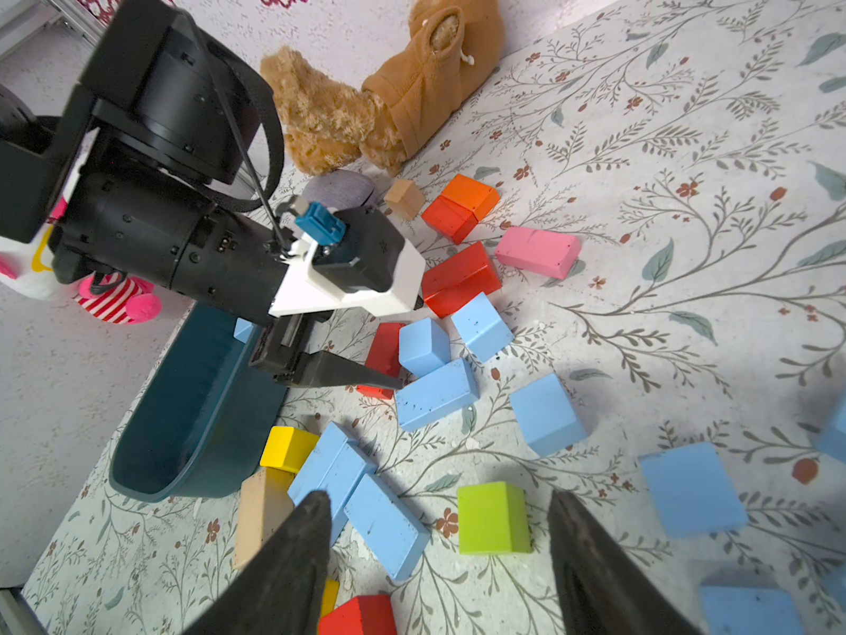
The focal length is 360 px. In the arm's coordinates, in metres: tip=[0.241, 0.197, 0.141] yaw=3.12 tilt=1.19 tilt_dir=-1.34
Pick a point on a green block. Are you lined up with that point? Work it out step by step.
Green block: at (492, 517)
Spot straight below the gripper: (575, 557)
Offset right in the image ~ -0.031 m
Offset up in the image ~ 0.014 m
Image right, in the arm's axes = (cos(yaw), sin(yaw)) = (cos(3.12), sin(3.12)) = (-1.000, 0.022)
Image up, in the arm's axes = (-sin(yaw), cos(yaw)) = (-0.022, -1.000)
Move = offset right * image right + offset up * image up = -0.031 * (-1.000, 0.022) + 0.014 * (-0.022, -1.000) = (0.031, -0.015) m
New position = tip + move = (0.241, 0.197) + (0.031, -0.015) = (0.272, 0.182) m
Length of the move = sqrt(0.031**2 + (-0.015)**2) = 0.034 m
Lined up (within 0.02 m)? 0.034 >= 0.02, so no
